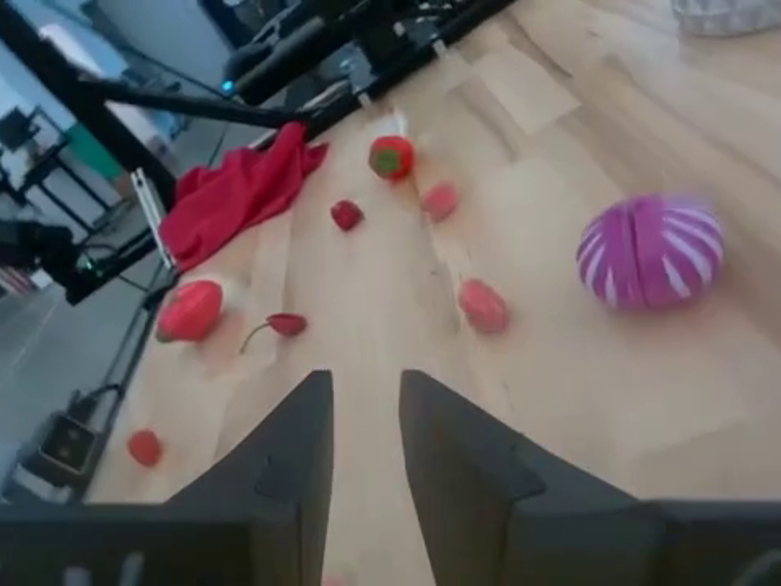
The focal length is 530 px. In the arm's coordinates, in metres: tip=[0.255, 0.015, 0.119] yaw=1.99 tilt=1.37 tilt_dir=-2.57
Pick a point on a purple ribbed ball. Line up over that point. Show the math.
Purple ribbed ball: pixel (650, 249)
Spot straight below the gripper: below the picture
Error right in the picture ≈ 0.080 m
Error up in the picture ≈ 0.107 m
Picture right, in the arm's axes = (cos(yaw), sin(yaw)) = (cos(1.99), sin(1.99)) = (-0.407, 0.913)
Picture up, in the arm's axes = (-sin(yaw), cos(yaw)) = (-0.913, -0.407)
Move = error right * picture right + error up * picture up = 0.080 * (-0.407, 0.913) + 0.107 * (-0.913, -0.407) = (-0.130, 0.029) m
Target = tip + move = (0.255, 0.015) + (-0.130, 0.029) = (0.125, 0.044) m
Length of the move = sqrt((-0.130)^2 + 0.029^2) = 0.133 m
Lined up before moving (within 0.02 m)? 0.133 >= 0.02, so no
